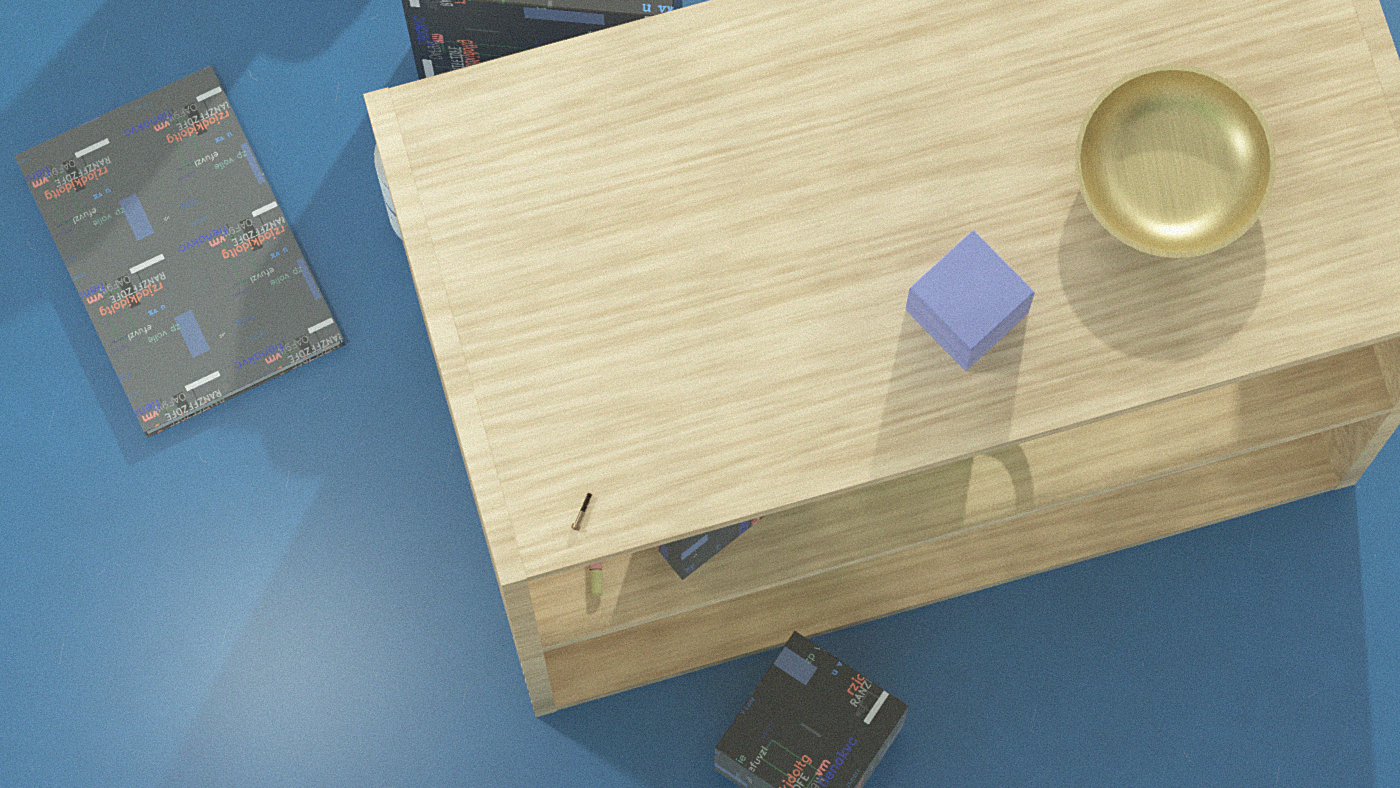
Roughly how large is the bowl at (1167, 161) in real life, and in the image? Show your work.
Real size ~ 10.2 cm
Endpoints: (1075, 161), (1275, 161)
Apparent size = 1275 - 1075 = 200 px
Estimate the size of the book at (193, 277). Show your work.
Real size ~ 20.0 cm
Endpoints: (114, 109), (246, 391)
Apparent size = sqrt((246 - 114)**2 + (391 - 109)**2) = 311 px
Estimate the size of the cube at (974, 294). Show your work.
Real size ~ 5.3 cm
Endpoints: (932, 336), (1006, 264)
Apparent size = sqrt((1006 - 932)**2 + (336 - 264)**2) = 103 px
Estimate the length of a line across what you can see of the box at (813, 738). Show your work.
Real size ~ 8.4 cm
Endpoints: (750, 696), (869, 776)
Apparent size = sqrt((869 - 750)**2 + (776 - 696)**2) = 143 px
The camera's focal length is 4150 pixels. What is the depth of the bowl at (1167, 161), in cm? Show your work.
Depth = focal length * real size / apparent size = 4150 * 10.2 / 200 = 211.7 cm
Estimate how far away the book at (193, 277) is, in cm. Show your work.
Depth = focal length * real size / apparent size = 4150 * 20.0 / 311 = 266.9 cm
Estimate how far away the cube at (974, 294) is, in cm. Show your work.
Depth = focal length * real size / apparent size = 4150 * 5.3 / 103 = 213.5 cm
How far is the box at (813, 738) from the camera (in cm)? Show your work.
Depth = focal length * real size / apparent size = 4150 * 8.4 / 143 = 243.8 cm
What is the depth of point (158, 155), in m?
2.589
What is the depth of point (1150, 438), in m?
2.335
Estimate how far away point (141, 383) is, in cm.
255.6
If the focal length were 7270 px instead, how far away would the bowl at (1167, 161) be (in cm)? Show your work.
Depth = focal length * real size / apparent size = 7270 * 10.2 / 200 = 370.8 cm
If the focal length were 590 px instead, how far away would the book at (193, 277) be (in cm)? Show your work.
Depth = focal length * real size / apparent size = 590 * 20.0 / 311 = 37.9 cm
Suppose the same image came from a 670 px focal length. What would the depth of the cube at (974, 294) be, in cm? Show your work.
Depth = focal length * real size / apparent size = 670 * 5.3 / 103 = 34.5 cm
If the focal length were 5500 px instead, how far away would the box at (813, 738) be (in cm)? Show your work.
Depth = focal length * real size / apparent size = 5500 * 8.4 / 143 = 323.1 cm
